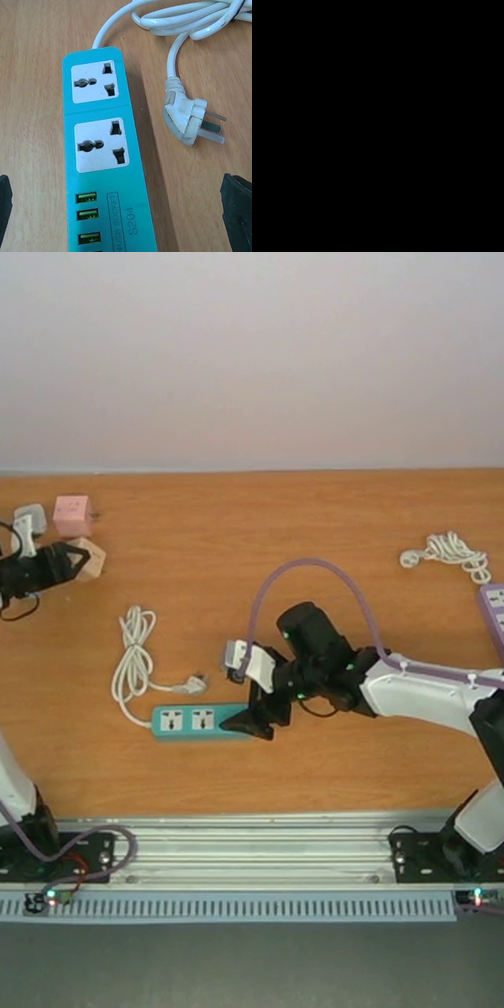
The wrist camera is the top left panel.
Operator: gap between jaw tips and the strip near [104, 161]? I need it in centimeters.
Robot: 5.8cm
